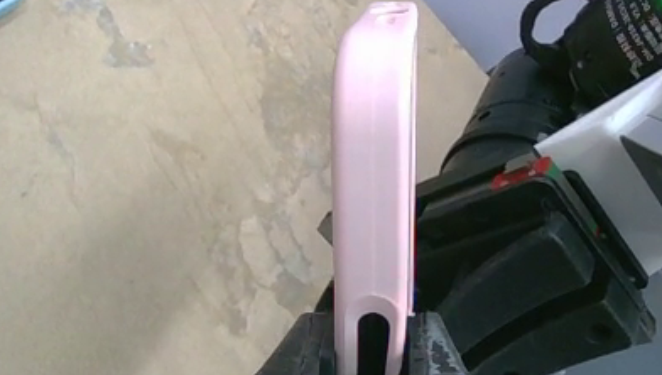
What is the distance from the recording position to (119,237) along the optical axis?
37.6cm

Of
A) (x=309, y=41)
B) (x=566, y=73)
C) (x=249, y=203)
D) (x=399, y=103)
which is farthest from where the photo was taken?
(x=309, y=41)

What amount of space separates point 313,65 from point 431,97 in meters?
0.139

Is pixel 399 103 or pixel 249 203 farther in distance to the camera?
pixel 249 203

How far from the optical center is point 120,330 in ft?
1.159

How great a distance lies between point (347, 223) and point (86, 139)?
31.1 cm

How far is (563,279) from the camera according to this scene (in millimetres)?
200

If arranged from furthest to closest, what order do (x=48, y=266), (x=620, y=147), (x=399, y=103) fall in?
(x=48, y=266), (x=620, y=147), (x=399, y=103)

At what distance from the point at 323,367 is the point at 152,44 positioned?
0.378 metres

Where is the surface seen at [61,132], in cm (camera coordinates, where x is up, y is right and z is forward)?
(2.7, -13.4, 38.4)

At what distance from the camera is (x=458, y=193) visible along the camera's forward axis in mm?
225

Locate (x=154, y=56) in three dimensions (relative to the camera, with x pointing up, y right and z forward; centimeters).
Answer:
(7.8, -10.4, 45.2)

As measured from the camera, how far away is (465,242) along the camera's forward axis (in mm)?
215

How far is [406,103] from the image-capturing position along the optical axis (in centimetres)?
10.6

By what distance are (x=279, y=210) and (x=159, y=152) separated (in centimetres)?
8.2

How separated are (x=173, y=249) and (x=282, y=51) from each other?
7.88 inches

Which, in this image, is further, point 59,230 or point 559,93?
point 59,230

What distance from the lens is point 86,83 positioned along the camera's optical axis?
1.344ft

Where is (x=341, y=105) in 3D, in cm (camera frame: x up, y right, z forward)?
(1.2, 0.2, 10.6)

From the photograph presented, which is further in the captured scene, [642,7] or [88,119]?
[88,119]

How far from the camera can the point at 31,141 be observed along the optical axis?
0.371m

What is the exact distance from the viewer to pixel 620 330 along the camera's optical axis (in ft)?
0.676

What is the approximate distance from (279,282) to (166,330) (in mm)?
82
